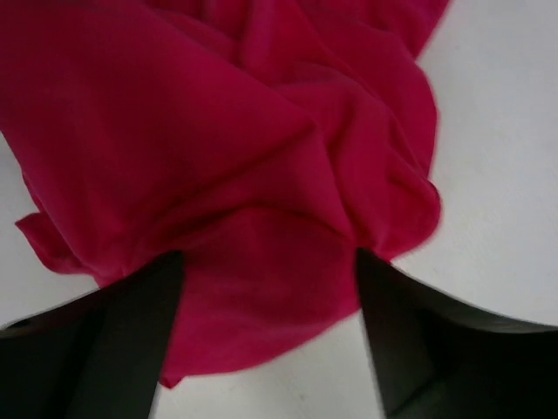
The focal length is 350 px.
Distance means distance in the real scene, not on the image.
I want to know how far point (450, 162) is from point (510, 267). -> 9.0 cm.
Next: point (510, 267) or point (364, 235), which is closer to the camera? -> Point (364, 235).
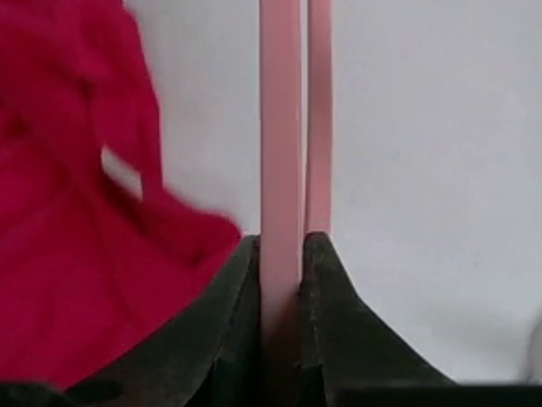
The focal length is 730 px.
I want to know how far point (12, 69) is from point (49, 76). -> 2.1 cm.
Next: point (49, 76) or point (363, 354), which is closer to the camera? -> Point (363, 354).
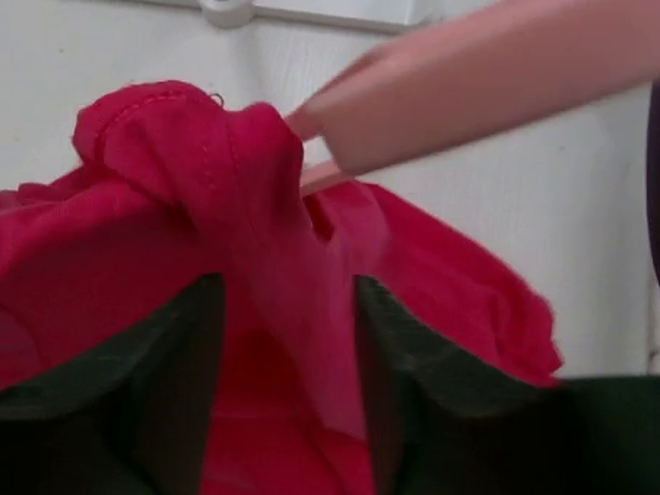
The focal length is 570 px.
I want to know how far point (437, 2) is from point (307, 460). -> 36.8 cm.
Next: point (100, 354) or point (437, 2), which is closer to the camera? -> Point (100, 354).
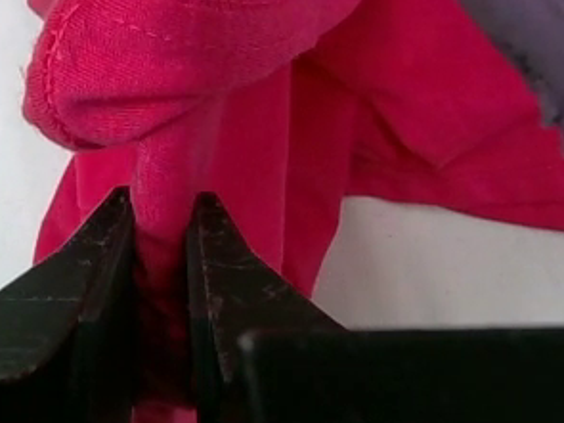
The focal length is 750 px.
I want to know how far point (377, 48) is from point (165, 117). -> 16.0 cm.
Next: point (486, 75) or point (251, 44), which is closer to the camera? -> Point (251, 44).
